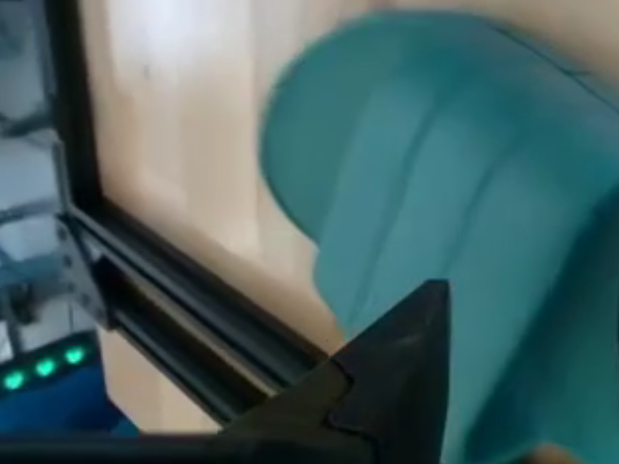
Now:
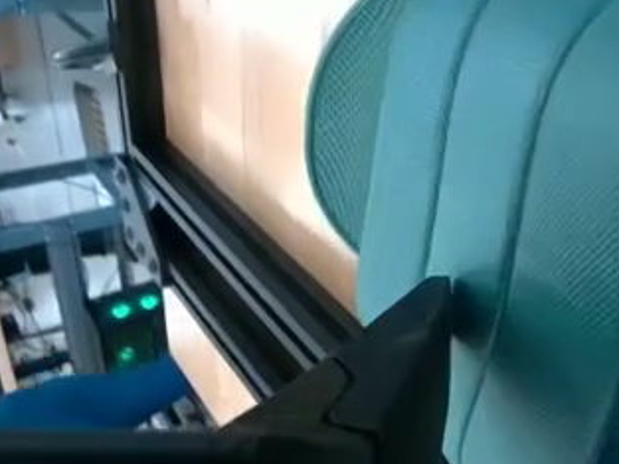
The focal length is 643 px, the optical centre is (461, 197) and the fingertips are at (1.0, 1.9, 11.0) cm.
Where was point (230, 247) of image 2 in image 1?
[183, 289]
